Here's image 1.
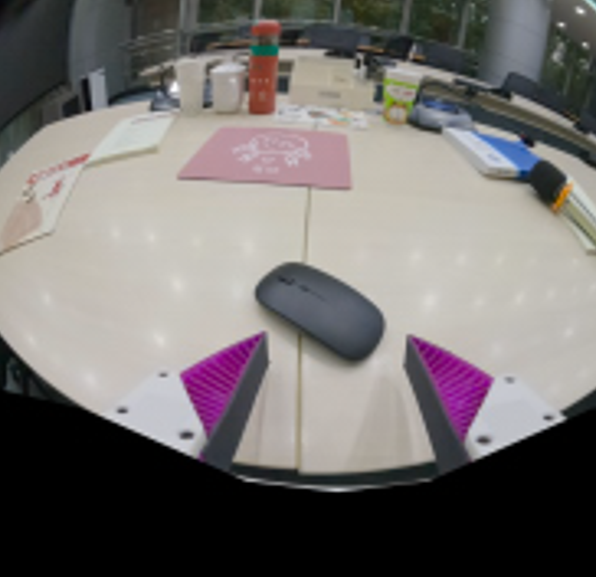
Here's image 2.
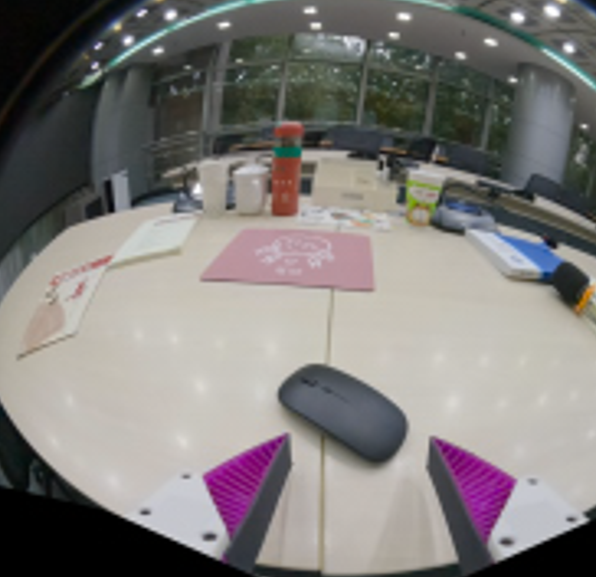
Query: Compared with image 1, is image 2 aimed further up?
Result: Yes.
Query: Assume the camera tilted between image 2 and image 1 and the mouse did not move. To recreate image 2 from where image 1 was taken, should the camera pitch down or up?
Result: Up.
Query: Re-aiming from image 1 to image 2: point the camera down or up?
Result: Up.
